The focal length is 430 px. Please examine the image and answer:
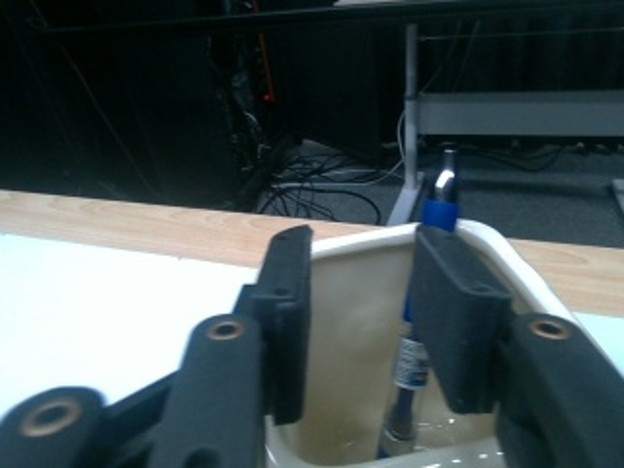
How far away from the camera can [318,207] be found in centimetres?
159.7

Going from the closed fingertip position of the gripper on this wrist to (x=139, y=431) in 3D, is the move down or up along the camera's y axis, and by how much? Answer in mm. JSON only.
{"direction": "down", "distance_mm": 22}

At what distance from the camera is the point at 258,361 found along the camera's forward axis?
0.06m

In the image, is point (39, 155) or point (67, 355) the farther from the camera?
point (39, 155)

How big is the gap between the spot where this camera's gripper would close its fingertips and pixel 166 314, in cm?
20.3

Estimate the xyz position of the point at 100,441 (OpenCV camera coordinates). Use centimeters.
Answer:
(-2.6, 2.6, 5.3)

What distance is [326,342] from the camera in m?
0.15

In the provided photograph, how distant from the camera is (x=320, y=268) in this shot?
0.14m

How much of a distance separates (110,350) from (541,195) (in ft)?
5.16

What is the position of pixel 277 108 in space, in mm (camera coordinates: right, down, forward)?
(-149, -551, 1860)

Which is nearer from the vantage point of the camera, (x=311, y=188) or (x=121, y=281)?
(x=121, y=281)

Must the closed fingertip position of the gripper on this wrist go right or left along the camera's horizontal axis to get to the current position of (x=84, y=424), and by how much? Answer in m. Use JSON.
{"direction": "left", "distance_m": 0.038}

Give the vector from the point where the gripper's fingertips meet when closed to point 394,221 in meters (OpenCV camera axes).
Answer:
(0.272, -0.050, 1.329)

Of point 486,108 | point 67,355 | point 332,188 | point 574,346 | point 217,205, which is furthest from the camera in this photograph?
point 332,188

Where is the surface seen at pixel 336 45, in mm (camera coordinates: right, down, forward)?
(88, -676, 1517)

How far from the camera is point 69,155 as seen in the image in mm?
1197

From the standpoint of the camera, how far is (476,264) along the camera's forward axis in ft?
0.27

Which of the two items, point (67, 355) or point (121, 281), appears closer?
point (67, 355)

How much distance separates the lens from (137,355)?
253mm

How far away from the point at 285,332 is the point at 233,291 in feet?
0.74

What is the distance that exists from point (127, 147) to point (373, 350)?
4.236 ft

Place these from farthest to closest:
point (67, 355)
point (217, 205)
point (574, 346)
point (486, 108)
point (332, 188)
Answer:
point (332, 188) > point (217, 205) > point (486, 108) > point (67, 355) > point (574, 346)

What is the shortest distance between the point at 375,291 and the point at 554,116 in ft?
4.68

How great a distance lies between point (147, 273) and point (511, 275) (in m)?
0.28

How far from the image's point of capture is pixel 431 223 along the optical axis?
4.20 inches

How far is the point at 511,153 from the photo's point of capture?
180.0cm

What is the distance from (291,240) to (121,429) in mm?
51
